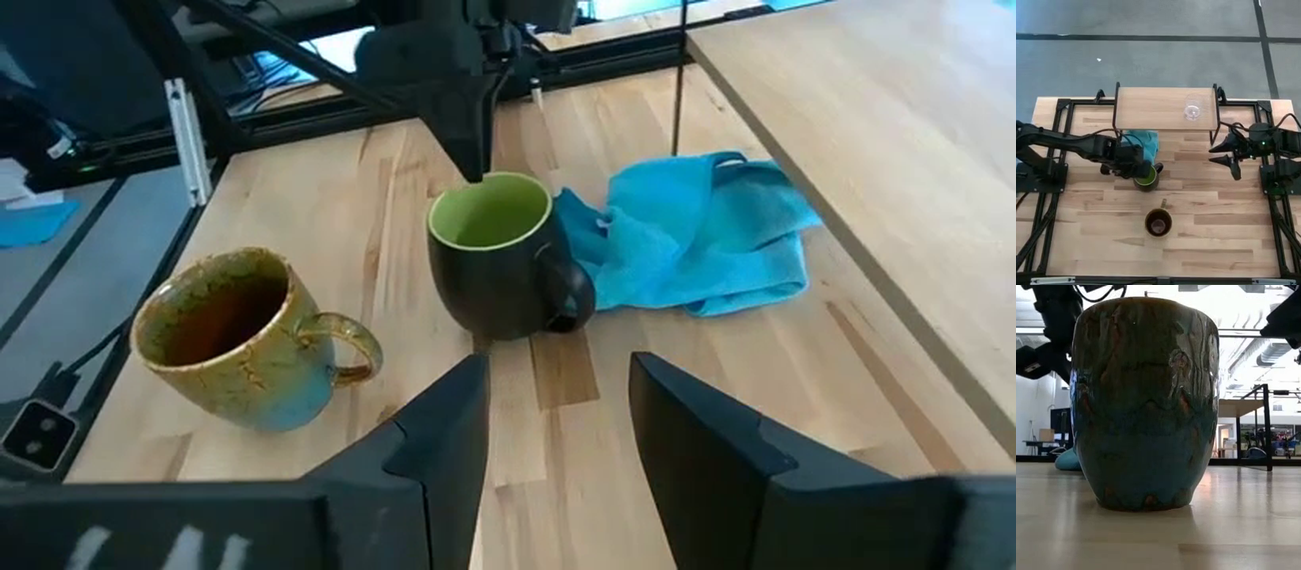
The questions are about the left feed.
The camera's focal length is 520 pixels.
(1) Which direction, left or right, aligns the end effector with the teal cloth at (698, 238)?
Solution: Right
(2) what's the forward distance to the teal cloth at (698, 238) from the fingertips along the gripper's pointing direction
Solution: 31 centimeters
